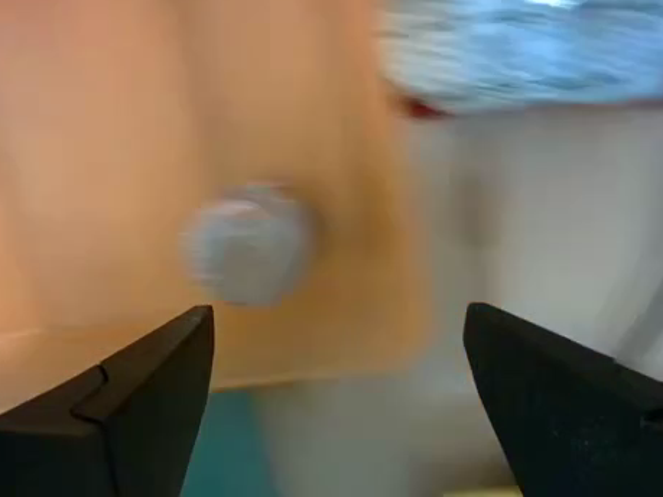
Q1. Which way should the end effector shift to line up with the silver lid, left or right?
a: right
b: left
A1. b

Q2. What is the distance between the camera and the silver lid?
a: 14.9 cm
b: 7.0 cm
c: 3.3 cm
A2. a

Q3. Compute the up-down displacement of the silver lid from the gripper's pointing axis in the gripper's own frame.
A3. 0.3 cm up.

